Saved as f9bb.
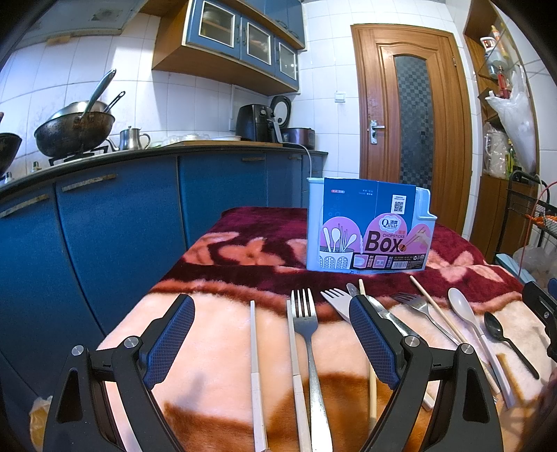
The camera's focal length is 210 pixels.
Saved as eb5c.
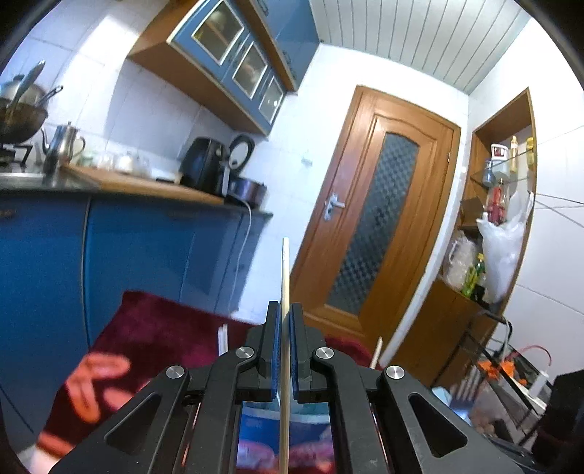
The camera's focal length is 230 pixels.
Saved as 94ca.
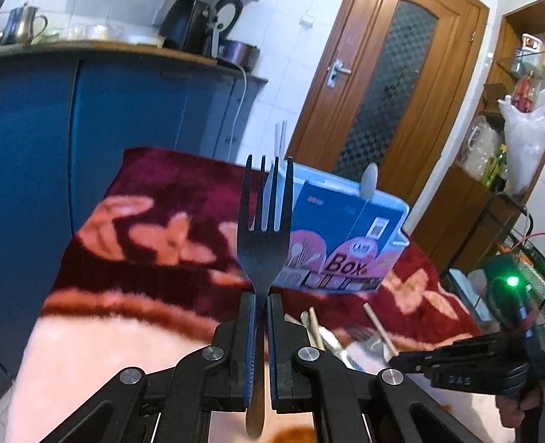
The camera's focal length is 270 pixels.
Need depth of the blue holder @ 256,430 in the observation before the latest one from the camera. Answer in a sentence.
From the look of it, the blue holder @ 256,430 in the observation before the latest one is 146mm from the camera.
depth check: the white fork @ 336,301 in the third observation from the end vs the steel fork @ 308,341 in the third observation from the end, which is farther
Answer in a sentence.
Given the white fork @ 336,301 in the third observation from the end and the steel fork @ 308,341 in the third observation from the end, the farther one from the lens is the white fork.
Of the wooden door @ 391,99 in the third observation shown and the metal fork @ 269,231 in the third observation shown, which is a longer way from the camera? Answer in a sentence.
Depth comparison of the wooden door @ 391,99 in the third observation shown and the metal fork @ 269,231 in the third observation shown: the farther is the wooden door.
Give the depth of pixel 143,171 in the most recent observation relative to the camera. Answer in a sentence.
The distance between the lens and pixel 143,171 in the most recent observation is 390mm.
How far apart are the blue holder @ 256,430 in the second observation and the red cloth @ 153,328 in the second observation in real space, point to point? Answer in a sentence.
The blue holder @ 256,430 in the second observation and the red cloth @ 153,328 in the second observation are 281mm apart.
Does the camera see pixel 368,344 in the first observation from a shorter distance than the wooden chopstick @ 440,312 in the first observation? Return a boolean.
true
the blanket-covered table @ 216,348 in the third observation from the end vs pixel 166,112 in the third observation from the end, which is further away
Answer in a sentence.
From the camera's viewpoint, the farther of the blanket-covered table @ 216,348 in the third observation from the end and pixel 166,112 in the third observation from the end is pixel 166,112 in the third observation from the end.
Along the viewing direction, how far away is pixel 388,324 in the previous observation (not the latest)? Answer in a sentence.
The camera is separated from pixel 388,324 in the previous observation (not the latest) by 1421mm.
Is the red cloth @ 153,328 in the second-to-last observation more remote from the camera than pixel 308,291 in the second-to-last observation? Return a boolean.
false
